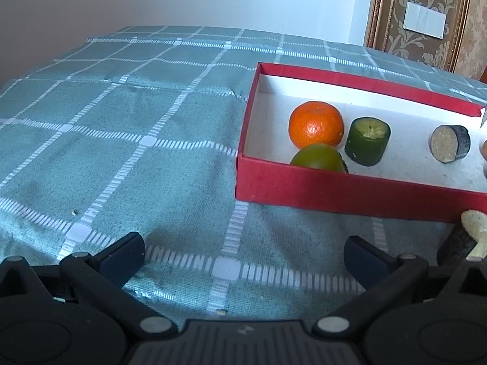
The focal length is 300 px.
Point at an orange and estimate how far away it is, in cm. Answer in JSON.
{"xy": [314, 122], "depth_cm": 21.6}
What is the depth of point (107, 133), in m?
0.24
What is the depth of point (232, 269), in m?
0.15
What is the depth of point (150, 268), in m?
0.14
